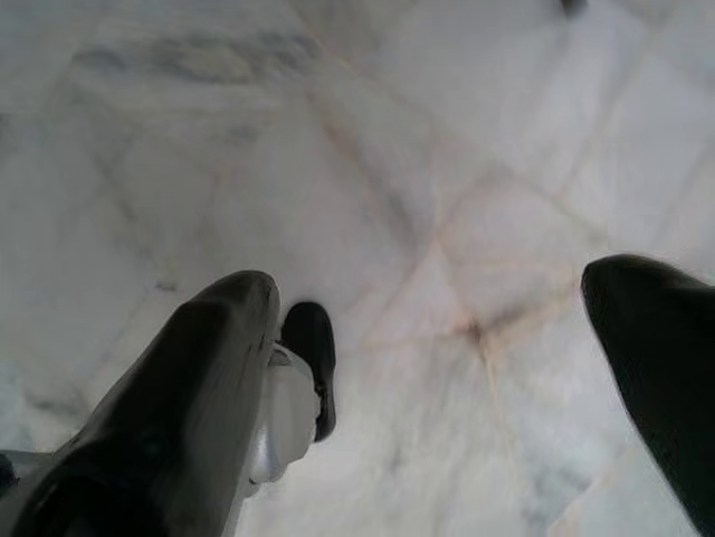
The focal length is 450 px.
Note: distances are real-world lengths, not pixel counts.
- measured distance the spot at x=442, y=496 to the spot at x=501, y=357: 8.2 in
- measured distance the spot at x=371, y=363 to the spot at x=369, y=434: 3.9 in
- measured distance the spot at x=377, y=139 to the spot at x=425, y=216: 5.1 in
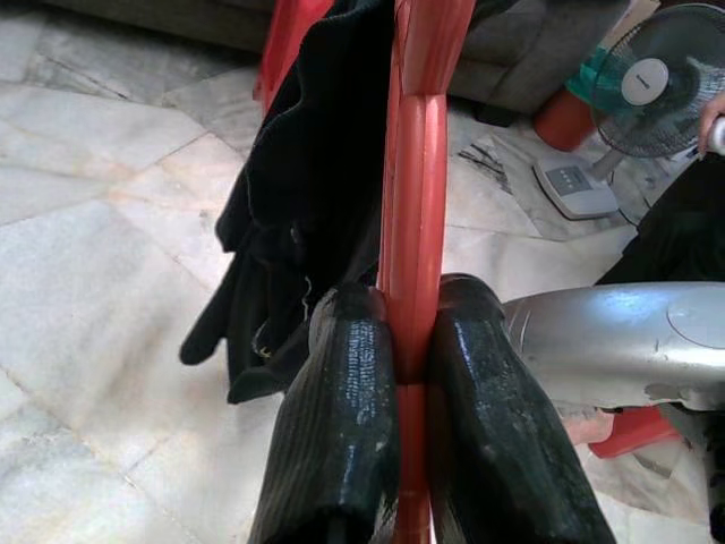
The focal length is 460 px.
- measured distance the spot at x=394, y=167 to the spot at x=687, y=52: 52.5 in
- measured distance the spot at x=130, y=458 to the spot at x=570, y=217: 50.3 in
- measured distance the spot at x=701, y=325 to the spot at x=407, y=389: 11.2 in
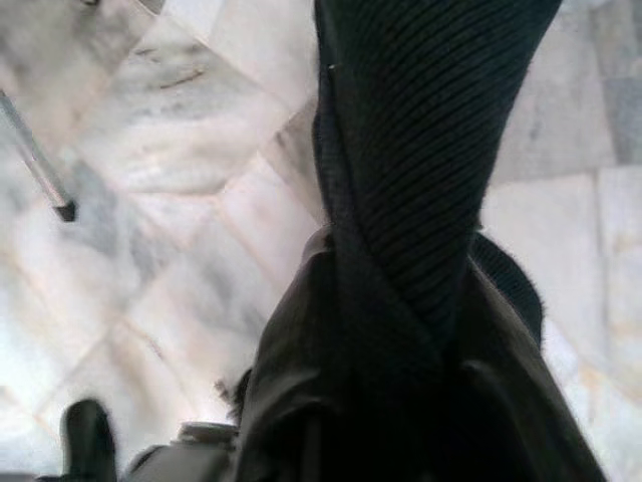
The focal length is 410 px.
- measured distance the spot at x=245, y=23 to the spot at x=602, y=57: 25.5 in
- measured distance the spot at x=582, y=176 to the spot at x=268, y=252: 21.3 in
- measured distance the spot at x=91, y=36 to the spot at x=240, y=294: 22.9 in
